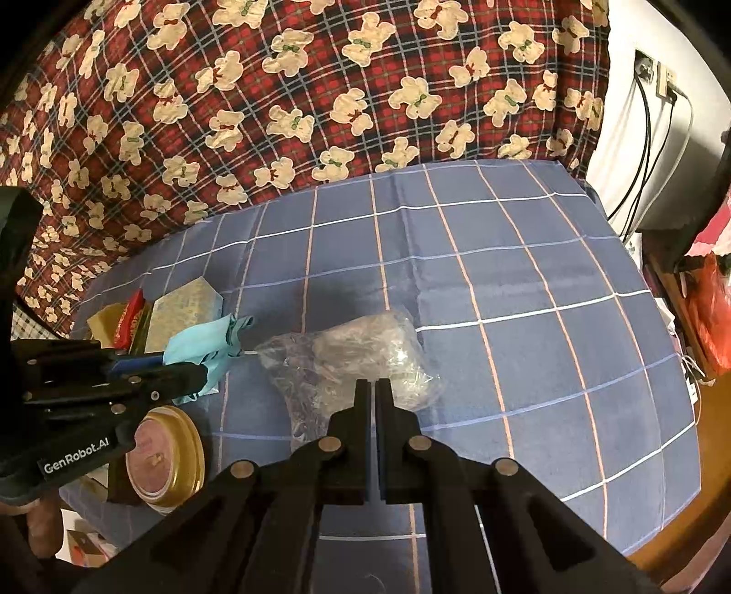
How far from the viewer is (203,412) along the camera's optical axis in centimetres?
25.5

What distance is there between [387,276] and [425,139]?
0.835ft

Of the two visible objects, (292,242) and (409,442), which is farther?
(292,242)

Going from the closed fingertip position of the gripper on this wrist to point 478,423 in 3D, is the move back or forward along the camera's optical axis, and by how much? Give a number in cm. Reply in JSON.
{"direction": "forward", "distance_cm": 8.1}

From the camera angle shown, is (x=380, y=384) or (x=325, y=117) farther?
(x=325, y=117)

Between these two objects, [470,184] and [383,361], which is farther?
[470,184]

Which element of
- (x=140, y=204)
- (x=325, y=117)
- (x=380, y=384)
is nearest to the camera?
(x=380, y=384)

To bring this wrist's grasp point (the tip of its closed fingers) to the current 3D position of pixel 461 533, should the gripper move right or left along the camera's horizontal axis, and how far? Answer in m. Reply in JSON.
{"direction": "right", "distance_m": 0.019}

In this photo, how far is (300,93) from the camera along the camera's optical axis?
0.962 ft

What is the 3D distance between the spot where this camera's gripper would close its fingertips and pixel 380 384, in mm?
16

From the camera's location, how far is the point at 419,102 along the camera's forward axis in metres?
0.32

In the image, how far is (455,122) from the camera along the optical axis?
1.119 feet

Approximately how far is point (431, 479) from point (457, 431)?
167 mm

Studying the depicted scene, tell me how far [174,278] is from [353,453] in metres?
0.46

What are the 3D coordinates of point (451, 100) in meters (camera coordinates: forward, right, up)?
(0.309, 0.121, 0.312)

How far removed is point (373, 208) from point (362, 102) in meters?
0.17

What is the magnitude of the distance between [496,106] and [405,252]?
0.958 ft

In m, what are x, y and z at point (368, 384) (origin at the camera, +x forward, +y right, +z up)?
(0.117, 0.000, -0.030)

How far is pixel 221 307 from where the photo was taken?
1.053 feet

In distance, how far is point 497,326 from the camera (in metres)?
0.25

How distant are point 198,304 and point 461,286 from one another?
0.29 m

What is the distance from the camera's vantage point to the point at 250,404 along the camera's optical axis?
0.833ft

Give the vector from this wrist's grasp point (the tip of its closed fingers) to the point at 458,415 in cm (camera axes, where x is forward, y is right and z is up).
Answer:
(8.8, 7.4, -4.9)

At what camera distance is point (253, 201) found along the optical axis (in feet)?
1.47

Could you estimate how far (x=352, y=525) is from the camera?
0.598ft

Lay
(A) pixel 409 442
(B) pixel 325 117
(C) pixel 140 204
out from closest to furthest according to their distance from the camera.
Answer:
(A) pixel 409 442
(B) pixel 325 117
(C) pixel 140 204

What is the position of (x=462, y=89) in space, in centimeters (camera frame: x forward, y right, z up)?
(29.0, 13.4, 32.3)
